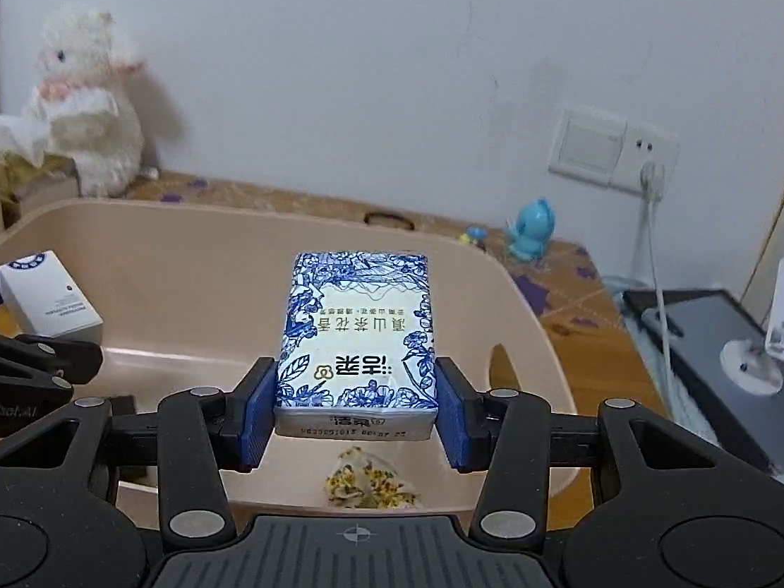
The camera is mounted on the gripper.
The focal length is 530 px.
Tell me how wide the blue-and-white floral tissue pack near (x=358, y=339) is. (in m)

0.039 m

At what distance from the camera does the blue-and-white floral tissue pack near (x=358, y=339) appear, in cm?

13.2 cm

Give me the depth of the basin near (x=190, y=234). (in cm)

32.3 cm

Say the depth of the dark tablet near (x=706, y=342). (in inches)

21.1 in

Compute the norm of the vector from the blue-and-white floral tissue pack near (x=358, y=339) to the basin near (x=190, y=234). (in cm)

22.0 cm

